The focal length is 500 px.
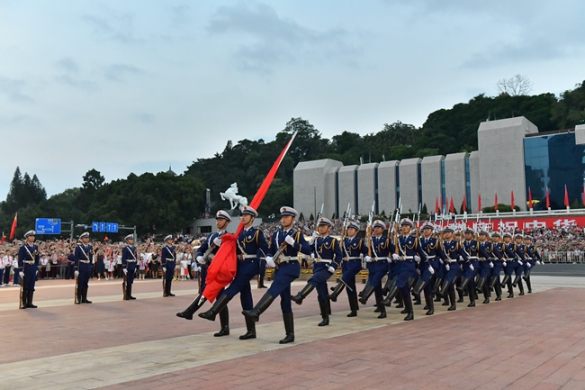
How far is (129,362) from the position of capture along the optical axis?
19.8ft

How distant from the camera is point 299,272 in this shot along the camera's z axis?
7625 mm

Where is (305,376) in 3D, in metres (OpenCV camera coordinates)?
(0.14, 1.89, 5.22)

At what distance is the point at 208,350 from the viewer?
670 centimetres

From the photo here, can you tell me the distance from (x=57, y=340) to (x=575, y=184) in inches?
2226

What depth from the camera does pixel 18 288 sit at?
2044cm

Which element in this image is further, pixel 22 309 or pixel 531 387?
pixel 22 309

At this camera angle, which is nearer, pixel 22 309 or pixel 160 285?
pixel 22 309

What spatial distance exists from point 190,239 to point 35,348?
45.6m

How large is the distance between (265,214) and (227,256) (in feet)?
229

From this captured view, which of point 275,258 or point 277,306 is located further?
point 277,306

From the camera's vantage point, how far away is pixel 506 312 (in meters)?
11.2

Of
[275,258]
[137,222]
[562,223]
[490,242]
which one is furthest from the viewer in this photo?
[137,222]

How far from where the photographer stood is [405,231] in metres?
10.7

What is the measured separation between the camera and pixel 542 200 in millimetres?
54500

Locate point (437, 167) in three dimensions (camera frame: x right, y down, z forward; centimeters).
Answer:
(1809, -347, 6253)

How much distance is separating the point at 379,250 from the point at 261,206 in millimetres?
67721

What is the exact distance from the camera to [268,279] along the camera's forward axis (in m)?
23.5

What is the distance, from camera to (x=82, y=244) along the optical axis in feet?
45.8

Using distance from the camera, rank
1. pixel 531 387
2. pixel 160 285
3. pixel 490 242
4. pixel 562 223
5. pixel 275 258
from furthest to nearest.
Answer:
pixel 562 223 > pixel 160 285 > pixel 490 242 > pixel 275 258 > pixel 531 387

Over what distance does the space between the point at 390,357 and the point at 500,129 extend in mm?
56653

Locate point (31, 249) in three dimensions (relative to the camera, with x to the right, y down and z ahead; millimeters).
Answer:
(-6907, 1432, 13320)

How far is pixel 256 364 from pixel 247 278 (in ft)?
6.45
